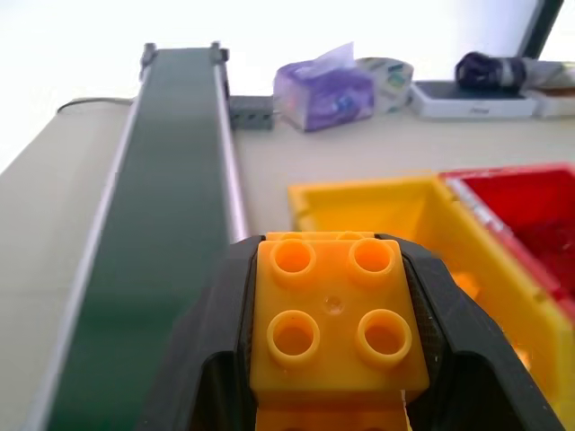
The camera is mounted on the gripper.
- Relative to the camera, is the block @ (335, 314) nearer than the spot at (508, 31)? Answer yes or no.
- yes
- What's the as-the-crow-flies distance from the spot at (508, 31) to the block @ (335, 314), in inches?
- 39.7 inches
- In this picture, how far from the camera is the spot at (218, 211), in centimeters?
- 24.5 centimeters
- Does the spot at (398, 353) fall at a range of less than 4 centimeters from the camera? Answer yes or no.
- no
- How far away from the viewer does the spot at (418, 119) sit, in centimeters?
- 54.0 centimeters
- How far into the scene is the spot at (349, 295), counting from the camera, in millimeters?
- 74 millimeters
